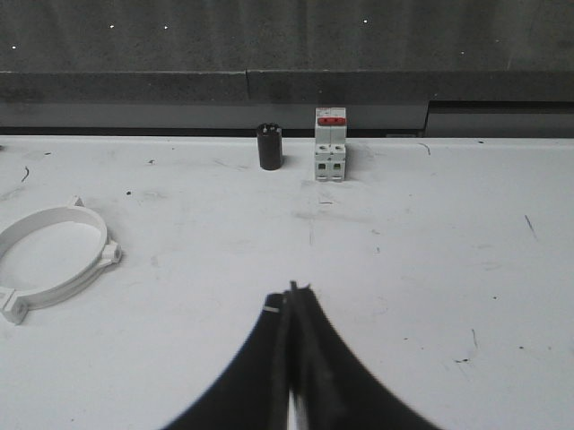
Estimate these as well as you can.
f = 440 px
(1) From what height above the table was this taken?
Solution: Around 330 mm.
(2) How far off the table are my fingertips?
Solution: Around 229 mm.
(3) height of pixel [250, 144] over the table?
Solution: Around 0 mm.
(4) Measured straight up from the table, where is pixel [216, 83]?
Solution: Around 82 mm.
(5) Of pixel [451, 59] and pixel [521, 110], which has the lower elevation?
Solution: Pixel [521, 110].
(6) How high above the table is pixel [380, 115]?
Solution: Around 29 mm.
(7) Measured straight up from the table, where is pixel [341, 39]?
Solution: Around 97 mm.
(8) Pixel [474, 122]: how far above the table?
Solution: Around 20 mm.
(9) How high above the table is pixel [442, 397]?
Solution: Around 0 mm.
